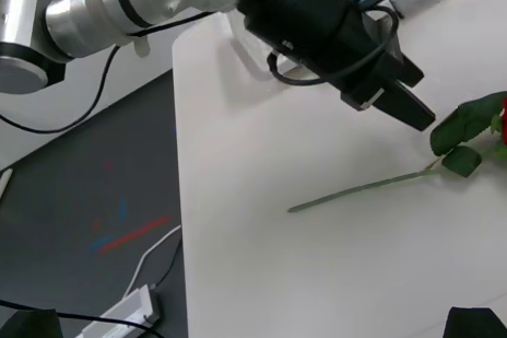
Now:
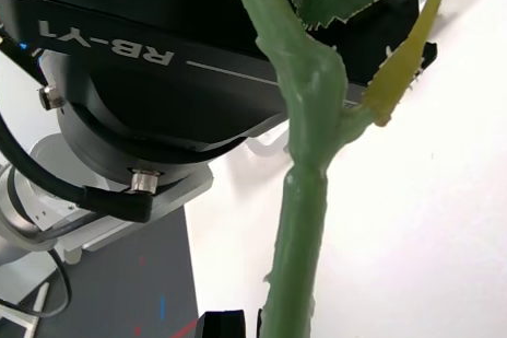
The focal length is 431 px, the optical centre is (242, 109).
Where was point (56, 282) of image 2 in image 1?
[19, 171]
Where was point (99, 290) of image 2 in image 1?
[64, 183]
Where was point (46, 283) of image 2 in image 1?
[10, 169]
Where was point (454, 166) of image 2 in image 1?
hidden
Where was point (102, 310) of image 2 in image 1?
[64, 201]
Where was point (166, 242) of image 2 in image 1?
[135, 151]
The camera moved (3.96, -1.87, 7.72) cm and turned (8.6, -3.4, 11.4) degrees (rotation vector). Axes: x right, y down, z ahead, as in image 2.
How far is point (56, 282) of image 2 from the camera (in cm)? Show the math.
In image 1: (19, 171)
Lens distortion: small
With the camera's turn undone = (19, 171) rotated by (-8.6, 3.4, -11.4) degrees = (65, 278)
Disparity in x = 65 - 56 = 9 px, too small to triangulate
Estimated depth ≈ 274.5 cm
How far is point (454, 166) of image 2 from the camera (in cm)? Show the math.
In image 1: hidden, so can't triangulate
Estimated depth ≈ 43.1 cm
